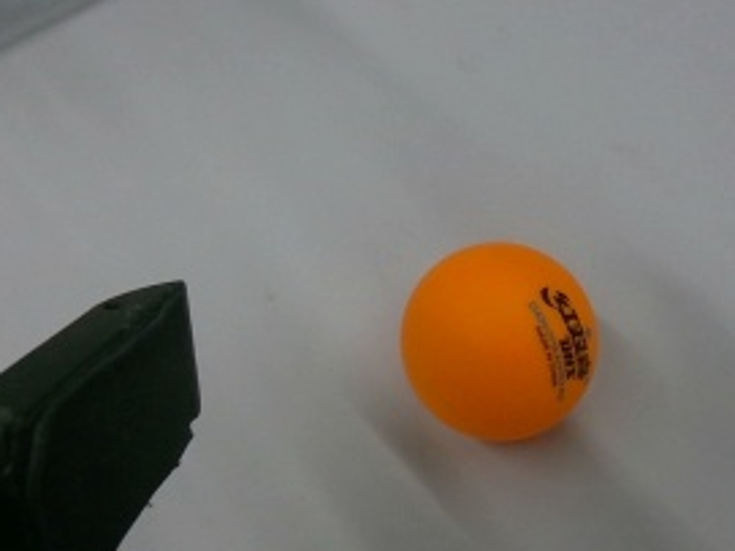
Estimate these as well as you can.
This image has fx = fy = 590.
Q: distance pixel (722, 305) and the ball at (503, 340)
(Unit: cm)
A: 7.4 centimeters
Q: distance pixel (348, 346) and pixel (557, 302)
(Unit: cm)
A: 5.7 centimeters
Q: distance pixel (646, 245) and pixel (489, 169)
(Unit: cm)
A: 4.7 centimeters
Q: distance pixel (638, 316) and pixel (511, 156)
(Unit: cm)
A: 5.7 centimeters
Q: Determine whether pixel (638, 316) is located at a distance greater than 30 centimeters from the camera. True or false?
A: False
